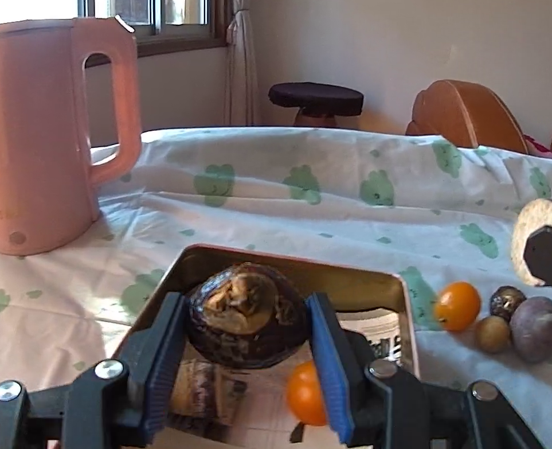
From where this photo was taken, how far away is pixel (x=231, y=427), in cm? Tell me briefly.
It's 16.4 cm away.
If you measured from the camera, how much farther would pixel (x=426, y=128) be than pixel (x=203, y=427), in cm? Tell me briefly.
Something like 159.7 cm.
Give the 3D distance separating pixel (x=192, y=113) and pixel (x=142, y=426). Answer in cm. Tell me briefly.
~201.9 cm
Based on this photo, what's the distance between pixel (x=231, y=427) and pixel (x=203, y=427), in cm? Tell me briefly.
Approximately 1.5 cm.
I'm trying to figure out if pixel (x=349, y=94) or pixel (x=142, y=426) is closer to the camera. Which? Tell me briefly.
Pixel (x=142, y=426), it seems.
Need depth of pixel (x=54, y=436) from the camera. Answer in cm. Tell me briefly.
Close to 5.8 cm.
